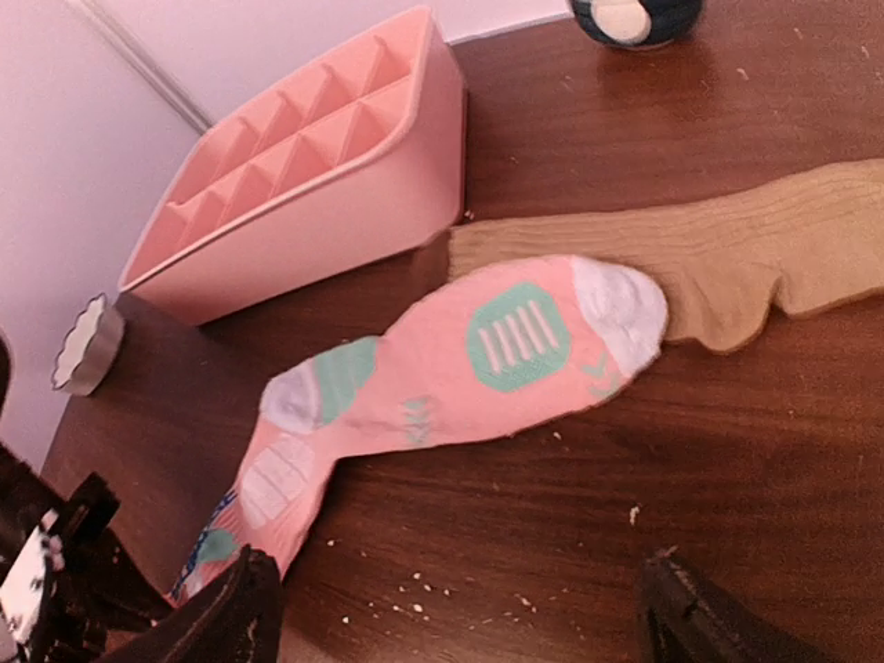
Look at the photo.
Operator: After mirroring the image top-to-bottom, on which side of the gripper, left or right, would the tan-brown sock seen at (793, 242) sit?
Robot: right
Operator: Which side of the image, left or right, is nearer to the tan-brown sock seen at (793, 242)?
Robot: right
